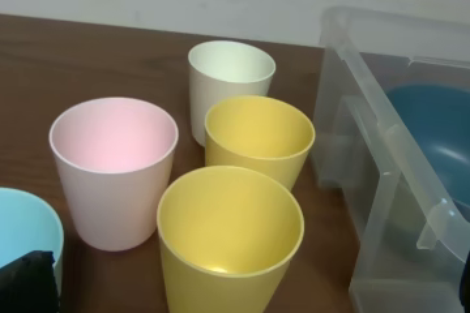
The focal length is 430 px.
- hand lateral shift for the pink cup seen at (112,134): left: 10 cm
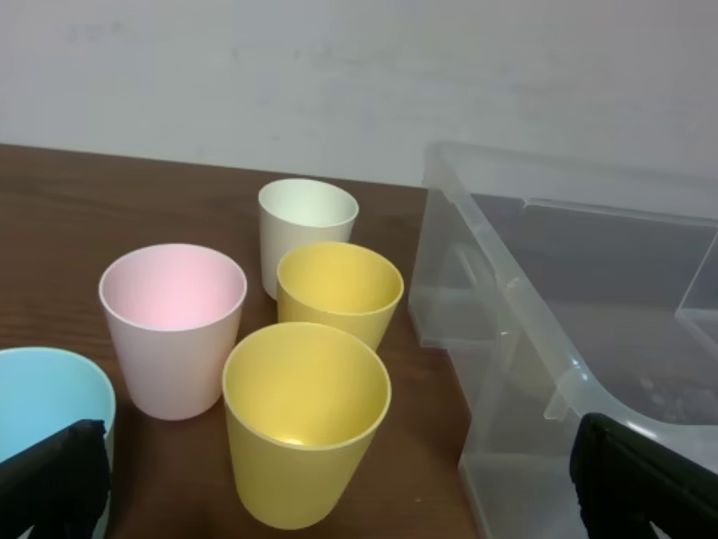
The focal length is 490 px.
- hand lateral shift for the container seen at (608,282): right: 26 cm
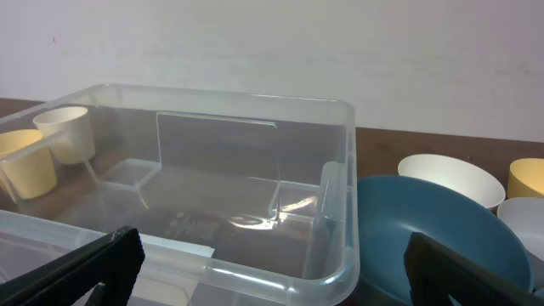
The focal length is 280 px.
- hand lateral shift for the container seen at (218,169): left: 8 cm
